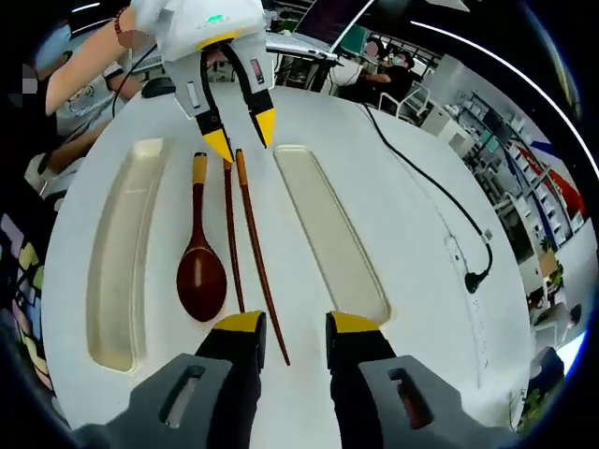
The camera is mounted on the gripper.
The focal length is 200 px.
(1) What is the distance between the chopsticks @ [252, 224] and the spot at pixel [204, 204], measured point to point in cm?
Solution: 5.4 centimetres
(2) Find the depth of the wooden spoon. [cm]
Solution: 13.3 centimetres
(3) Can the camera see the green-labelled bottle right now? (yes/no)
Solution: no
(4) How far away from the viewer does the spot at pixel [205, 304] sit in cm?
Solution: 12.1 centimetres
(5) Which is closest to the camera between the spot at pixel [315, 367] and the spot at pixel [407, 144]?
Solution: the spot at pixel [315, 367]
